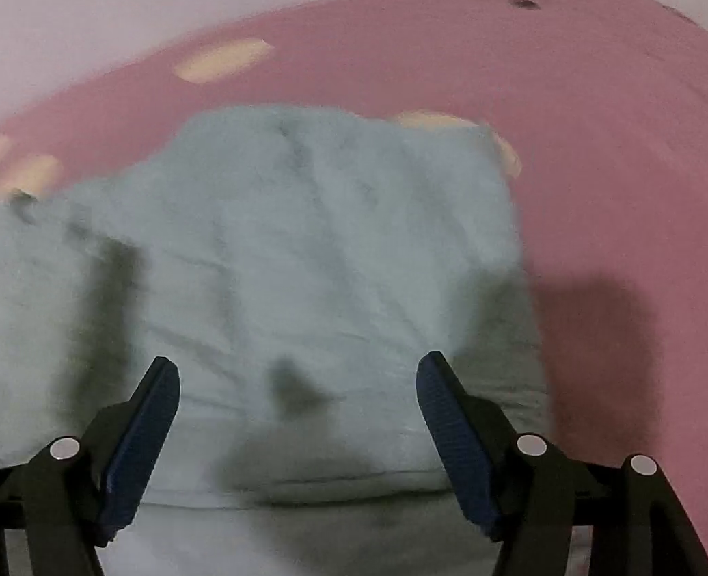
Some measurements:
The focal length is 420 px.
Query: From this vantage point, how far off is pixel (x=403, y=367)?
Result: 173 mm
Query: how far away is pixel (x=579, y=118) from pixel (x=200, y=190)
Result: 287 mm
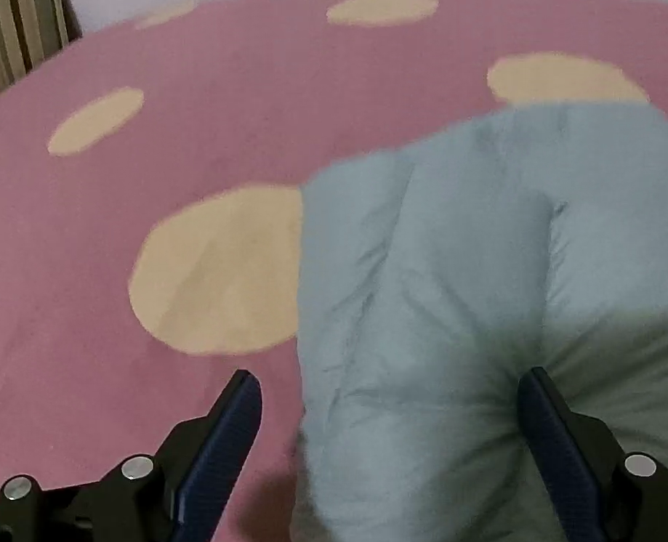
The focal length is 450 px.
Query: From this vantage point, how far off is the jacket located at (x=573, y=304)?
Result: 131 mm
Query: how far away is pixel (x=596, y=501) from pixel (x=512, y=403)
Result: 52 mm
